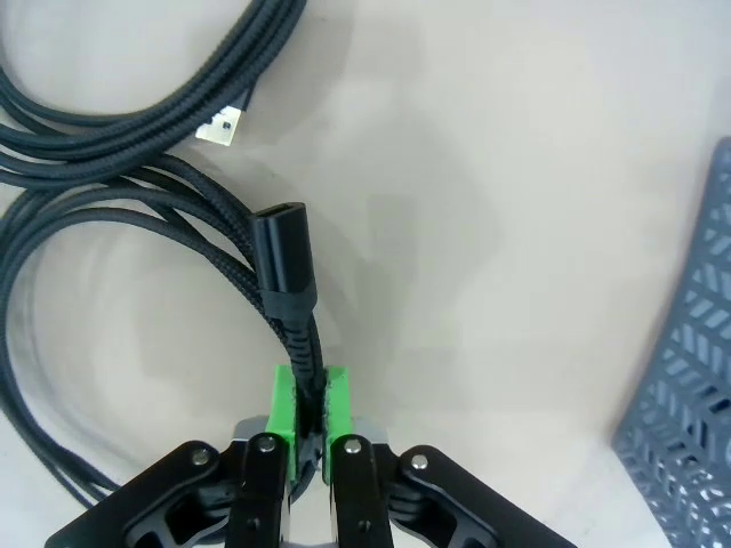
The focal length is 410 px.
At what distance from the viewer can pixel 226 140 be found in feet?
0.40

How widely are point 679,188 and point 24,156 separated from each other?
0.28 m

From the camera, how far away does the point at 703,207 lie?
159 millimetres

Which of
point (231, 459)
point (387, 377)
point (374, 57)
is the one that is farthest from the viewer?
point (387, 377)

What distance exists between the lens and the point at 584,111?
13.8cm

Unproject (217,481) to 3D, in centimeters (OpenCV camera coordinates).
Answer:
(-3.5, 4.7, 8.7)

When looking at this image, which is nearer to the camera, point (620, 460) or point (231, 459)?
point (231, 459)

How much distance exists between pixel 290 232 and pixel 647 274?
0.548 feet

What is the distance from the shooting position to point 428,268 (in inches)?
6.11

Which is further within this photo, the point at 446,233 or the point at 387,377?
the point at 387,377

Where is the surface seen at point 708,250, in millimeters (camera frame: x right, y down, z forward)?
(169, -17, 155)

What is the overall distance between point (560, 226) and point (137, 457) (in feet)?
0.73

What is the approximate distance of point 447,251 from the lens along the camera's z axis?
153mm

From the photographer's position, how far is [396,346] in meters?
0.17

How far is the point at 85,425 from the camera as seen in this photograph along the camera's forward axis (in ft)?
0.54

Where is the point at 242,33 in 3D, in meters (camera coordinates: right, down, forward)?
(-0.037, -0.076, 0.106)

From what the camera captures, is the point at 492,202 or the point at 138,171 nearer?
the point at 138,171

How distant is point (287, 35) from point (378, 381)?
135 mm

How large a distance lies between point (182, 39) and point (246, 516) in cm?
14.2

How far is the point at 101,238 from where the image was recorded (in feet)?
0.45

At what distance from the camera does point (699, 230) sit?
0.531 feet

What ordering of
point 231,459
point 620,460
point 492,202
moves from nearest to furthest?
point 231,459 < point 492,202 < point 620,460

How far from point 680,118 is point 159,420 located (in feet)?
0.91
